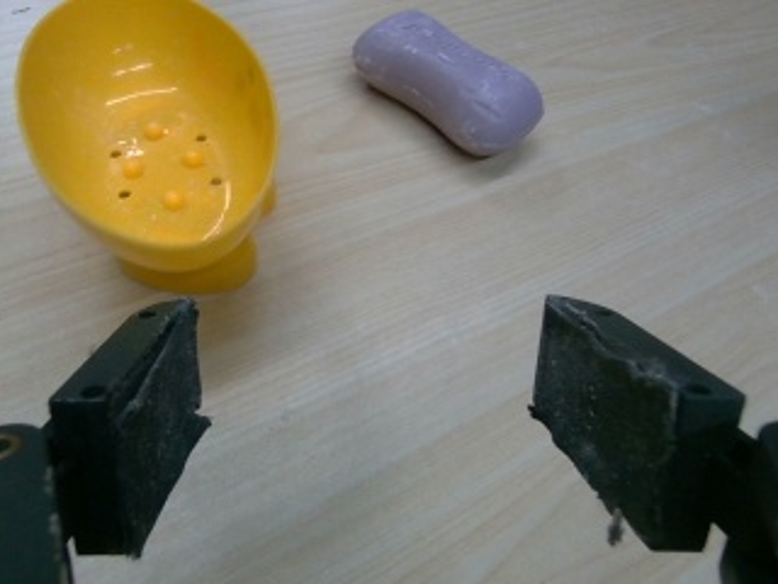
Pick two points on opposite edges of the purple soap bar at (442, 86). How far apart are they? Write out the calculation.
Physical span ~ 3.7 cm
Endpoints: (423, 115), (471, 47)
Span in pixels = sqrt((471 - 423)**2 + (115 - 47)**2) = 83 px
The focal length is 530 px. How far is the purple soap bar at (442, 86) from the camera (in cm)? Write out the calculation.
Distance = focal length * physical span / span in pixels = 530 * 3.7 / 83 = 23.6 cm
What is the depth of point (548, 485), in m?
0.166
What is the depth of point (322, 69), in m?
0.270
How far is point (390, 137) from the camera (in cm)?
24.8
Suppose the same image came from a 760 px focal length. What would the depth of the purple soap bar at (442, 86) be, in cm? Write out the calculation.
Distance = focal length * physical span / span in pixels = 760 * 3.7 / 83 = 33.9 cm
